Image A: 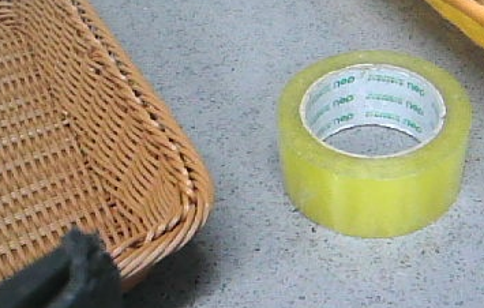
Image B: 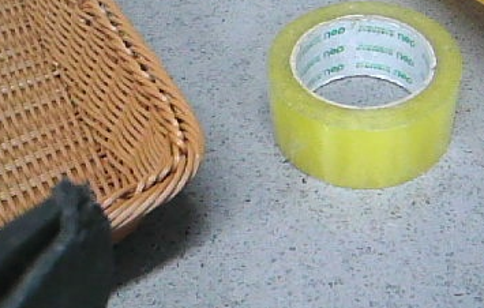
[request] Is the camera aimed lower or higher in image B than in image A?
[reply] lower
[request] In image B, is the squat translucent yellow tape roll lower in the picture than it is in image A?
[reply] no
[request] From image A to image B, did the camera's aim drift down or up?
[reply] down
